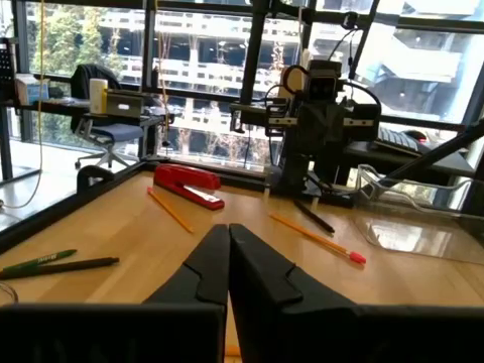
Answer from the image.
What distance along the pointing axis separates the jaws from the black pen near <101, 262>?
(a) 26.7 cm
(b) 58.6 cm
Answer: a
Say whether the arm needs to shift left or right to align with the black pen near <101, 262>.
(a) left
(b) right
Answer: a
